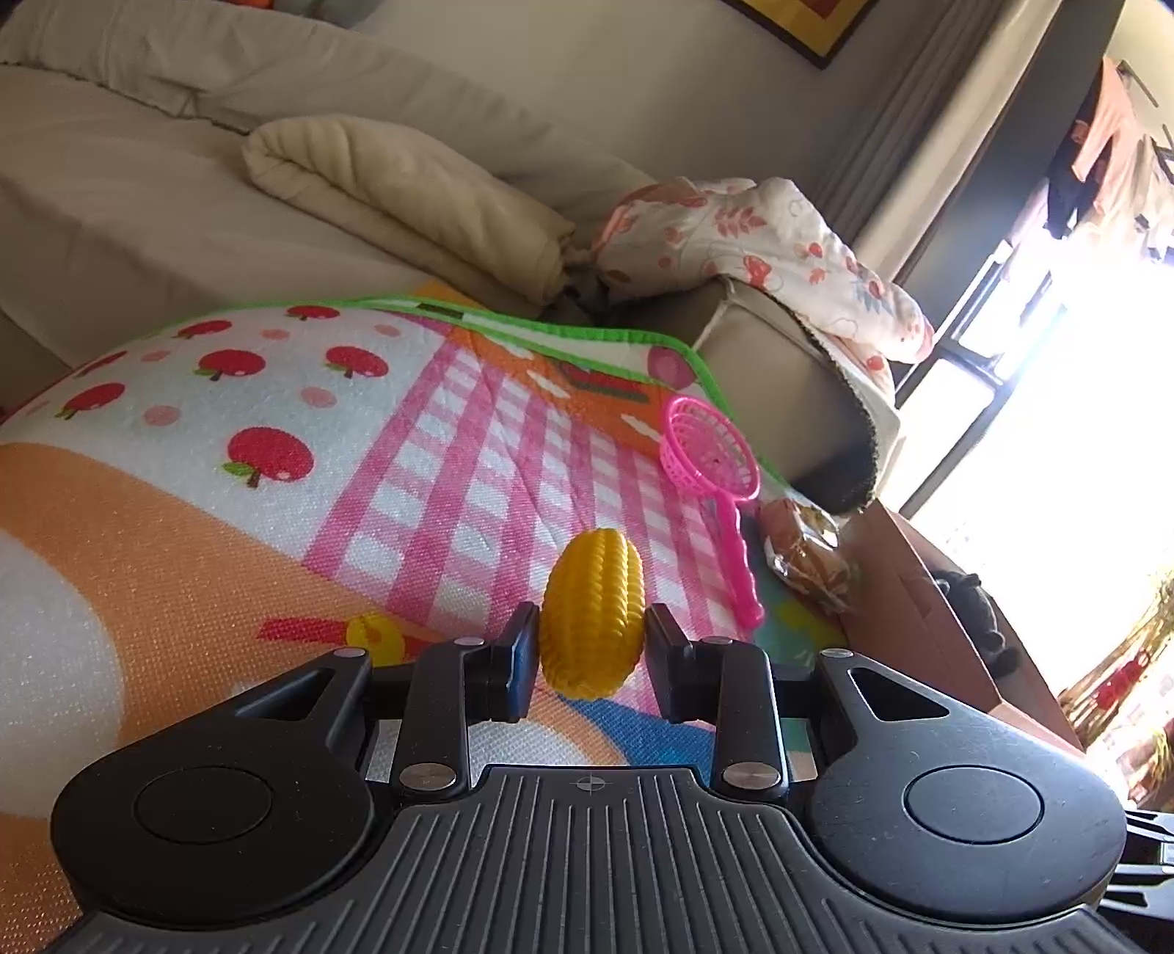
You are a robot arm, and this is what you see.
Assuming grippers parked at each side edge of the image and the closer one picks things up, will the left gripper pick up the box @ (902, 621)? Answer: no
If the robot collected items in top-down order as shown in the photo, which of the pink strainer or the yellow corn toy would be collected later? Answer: the yellow corn toy
